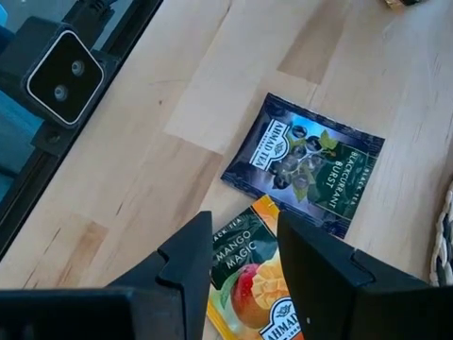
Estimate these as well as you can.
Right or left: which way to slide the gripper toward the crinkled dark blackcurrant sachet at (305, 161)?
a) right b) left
a) right
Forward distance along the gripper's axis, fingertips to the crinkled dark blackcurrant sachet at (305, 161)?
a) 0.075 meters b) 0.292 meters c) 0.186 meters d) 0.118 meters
a) 0.075 meters
